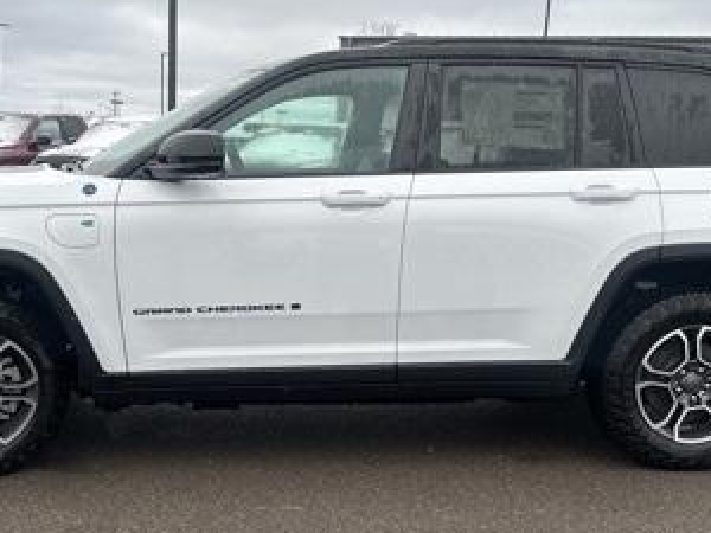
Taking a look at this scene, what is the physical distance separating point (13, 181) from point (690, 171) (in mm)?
2925

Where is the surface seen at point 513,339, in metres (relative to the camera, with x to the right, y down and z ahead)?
(0.69, 0.33, 4.82)

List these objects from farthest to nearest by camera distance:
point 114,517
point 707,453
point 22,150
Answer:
1. point 22,150
2. point 707,453
3. point 114,517

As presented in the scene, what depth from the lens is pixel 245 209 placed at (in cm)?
455

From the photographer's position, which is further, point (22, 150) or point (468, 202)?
point (22, 150)

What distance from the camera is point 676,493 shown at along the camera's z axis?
15.4 feet

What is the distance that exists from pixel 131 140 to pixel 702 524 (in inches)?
114

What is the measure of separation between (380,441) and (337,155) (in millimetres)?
1515

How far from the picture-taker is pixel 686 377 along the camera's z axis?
16.4 ft

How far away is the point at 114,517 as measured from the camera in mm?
4231

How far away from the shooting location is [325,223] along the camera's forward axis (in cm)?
460

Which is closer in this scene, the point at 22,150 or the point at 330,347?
the point at 330,347

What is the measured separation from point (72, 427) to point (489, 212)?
241 cm

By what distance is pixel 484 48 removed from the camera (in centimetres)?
495

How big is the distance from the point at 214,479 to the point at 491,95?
208 centimetres

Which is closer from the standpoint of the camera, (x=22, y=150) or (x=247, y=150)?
(x=247, y=150)

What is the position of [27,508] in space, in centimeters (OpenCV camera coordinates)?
(-133, 98, 431)

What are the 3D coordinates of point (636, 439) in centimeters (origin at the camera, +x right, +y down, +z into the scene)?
(126, 78, 494)

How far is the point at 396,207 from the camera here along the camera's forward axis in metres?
4.64

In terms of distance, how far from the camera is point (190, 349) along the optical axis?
461cm

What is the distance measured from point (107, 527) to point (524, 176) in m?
2.29

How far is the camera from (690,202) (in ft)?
16.0

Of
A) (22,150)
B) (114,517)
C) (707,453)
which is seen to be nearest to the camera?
(114,517)
